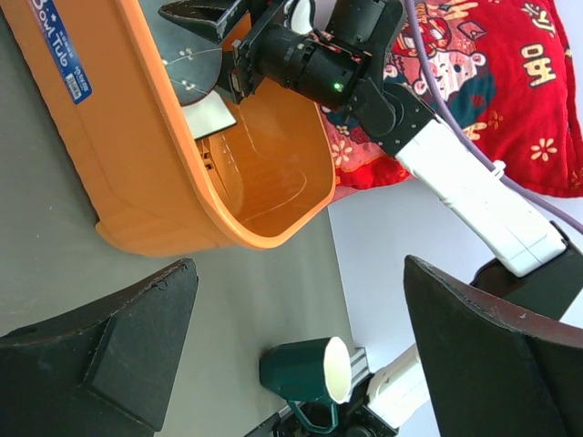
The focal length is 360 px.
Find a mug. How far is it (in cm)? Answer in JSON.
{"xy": [311, 370], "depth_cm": 45.5}
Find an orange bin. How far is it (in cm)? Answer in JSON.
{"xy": [170, 195], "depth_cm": 26.6}
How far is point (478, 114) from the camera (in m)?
0.647
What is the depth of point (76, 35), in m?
0.263
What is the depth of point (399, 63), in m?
0.608
